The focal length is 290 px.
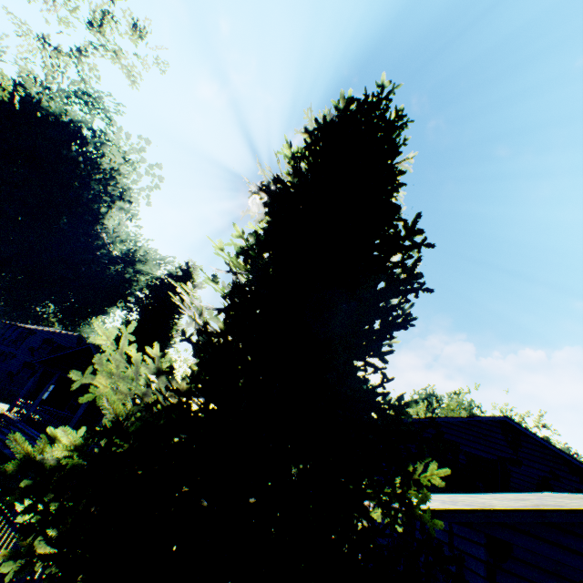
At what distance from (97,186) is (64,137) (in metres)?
4.90

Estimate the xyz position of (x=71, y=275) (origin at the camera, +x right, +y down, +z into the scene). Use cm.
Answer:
(-2125, -154, 2816)

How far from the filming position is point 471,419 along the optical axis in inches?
609

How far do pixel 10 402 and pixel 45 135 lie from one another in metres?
29.5

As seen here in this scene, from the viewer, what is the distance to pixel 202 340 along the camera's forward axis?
516 cm

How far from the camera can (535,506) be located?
582 centimetres

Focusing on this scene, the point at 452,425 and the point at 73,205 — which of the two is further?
the point at 73,205

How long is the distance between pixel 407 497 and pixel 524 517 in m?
2.42

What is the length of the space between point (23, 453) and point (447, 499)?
383 inches

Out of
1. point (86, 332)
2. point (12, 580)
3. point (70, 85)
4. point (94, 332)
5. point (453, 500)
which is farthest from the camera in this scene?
point (94, 332)

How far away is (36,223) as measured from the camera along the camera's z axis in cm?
2469

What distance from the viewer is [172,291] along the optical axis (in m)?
33.2

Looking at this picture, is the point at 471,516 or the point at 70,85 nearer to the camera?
the point at 471,516

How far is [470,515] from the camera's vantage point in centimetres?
566

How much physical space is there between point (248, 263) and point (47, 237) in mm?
27106

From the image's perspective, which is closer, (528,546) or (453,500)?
(528,546)

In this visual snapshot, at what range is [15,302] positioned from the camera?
31531 millimetres

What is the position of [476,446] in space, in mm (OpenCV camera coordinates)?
(9683, 8113, 15227)

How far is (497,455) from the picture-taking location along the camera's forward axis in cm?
1494

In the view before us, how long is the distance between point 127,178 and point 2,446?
26138mm

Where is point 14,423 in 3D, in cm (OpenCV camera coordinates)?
(-1790, 850, 1881)

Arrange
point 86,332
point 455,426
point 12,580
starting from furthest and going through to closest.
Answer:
point 86,332, point 455,426, point 12,580

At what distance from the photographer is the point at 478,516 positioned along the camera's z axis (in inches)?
222
